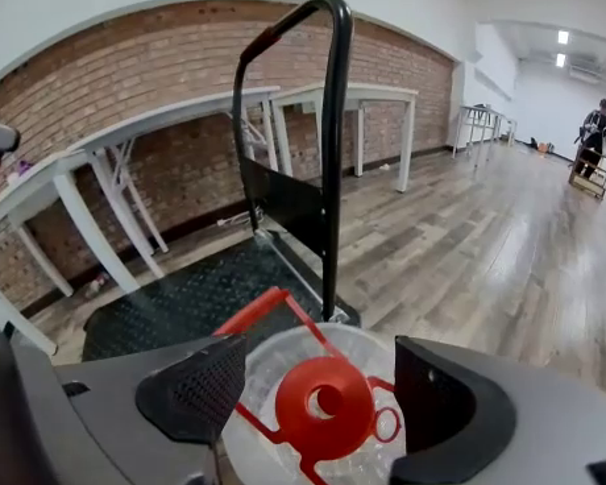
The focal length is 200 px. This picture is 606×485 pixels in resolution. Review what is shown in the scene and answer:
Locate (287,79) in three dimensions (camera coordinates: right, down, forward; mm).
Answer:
(-115, -1105, 1138)

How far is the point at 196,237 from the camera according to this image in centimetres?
125.9

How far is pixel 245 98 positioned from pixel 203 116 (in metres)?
0.543

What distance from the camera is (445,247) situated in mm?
897

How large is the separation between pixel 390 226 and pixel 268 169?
0.892 meters

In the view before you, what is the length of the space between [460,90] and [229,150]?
318.0 centimetres

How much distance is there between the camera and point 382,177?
173.3 centimetres

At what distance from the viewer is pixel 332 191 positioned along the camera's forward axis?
10.98 inches

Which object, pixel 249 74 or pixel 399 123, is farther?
pixel 399 123

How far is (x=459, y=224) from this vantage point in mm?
1033

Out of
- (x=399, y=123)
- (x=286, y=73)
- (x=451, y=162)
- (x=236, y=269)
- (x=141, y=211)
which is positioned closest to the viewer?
(x=236, y=269)

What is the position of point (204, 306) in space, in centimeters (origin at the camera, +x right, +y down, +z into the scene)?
(-31.3, 20.2, 58.5)

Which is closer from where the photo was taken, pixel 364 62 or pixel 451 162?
pixel 364 62

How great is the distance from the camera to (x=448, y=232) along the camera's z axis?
986 mm

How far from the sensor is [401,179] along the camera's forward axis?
55.19 inches

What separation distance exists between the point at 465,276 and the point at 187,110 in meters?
1.306

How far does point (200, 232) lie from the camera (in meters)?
1.301

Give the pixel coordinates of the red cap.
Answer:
(324, 405)
